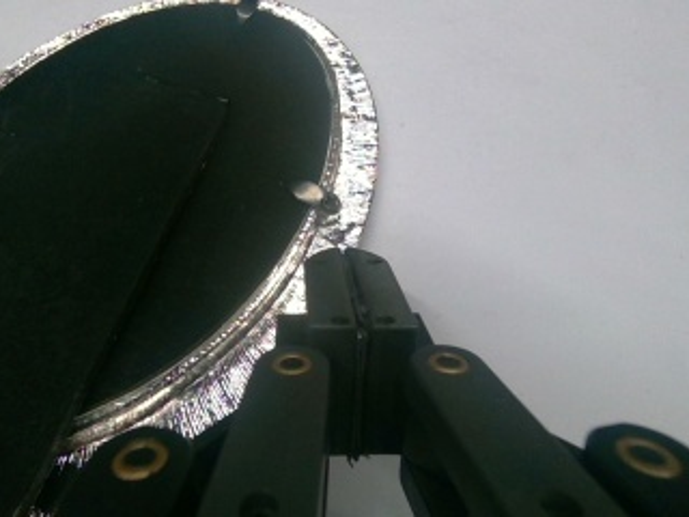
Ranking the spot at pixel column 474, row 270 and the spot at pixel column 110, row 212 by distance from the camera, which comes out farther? the spot at pixel column 474, row 270
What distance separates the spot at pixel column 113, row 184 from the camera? 11.0cm
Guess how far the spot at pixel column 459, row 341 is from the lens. 11.5cm
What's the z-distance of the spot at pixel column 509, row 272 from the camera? 12.7cm
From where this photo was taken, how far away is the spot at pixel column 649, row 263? 13.3cm
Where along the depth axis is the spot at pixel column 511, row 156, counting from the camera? 14.9cm
